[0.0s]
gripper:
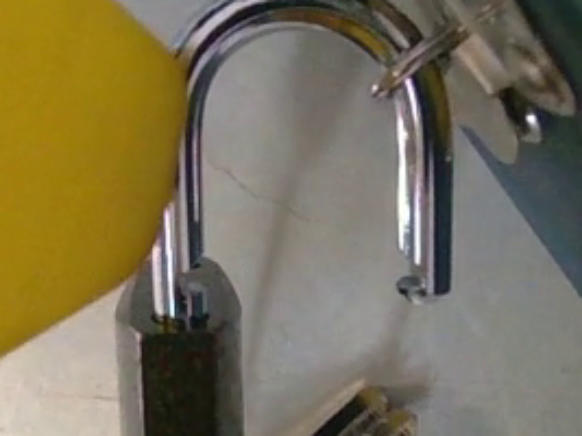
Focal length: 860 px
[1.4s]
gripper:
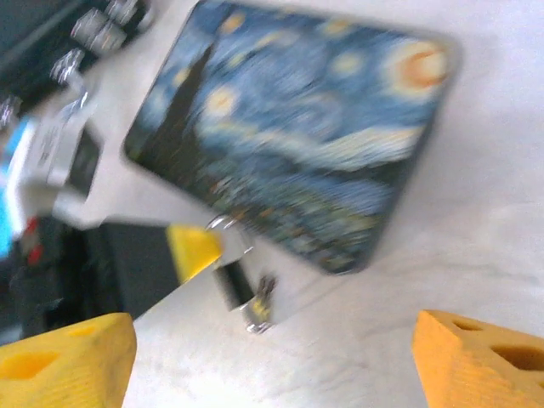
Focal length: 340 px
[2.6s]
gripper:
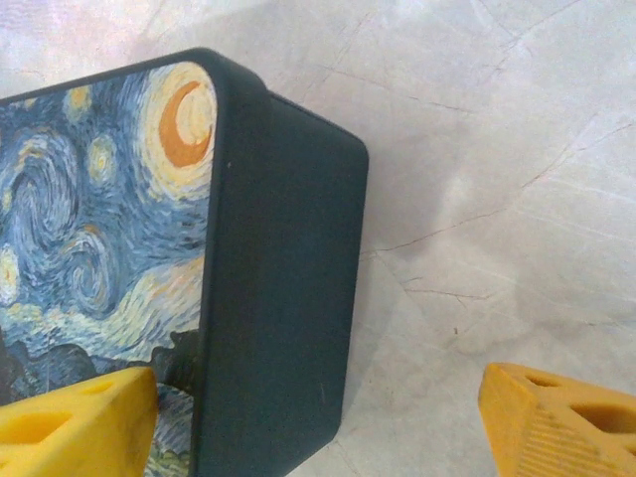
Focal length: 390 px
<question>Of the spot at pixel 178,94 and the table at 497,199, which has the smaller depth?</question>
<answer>the spot at pixel 178,94</answer>
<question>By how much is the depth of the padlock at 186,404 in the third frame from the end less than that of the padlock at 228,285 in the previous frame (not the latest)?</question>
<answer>5.8 in</answer>
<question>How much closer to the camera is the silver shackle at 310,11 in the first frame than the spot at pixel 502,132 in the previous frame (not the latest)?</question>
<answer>5.2 in</answer>
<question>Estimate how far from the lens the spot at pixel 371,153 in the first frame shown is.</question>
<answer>roughly 4.7 in</answer>
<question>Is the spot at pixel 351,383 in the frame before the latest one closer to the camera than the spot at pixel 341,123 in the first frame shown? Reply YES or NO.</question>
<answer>NO</answer>
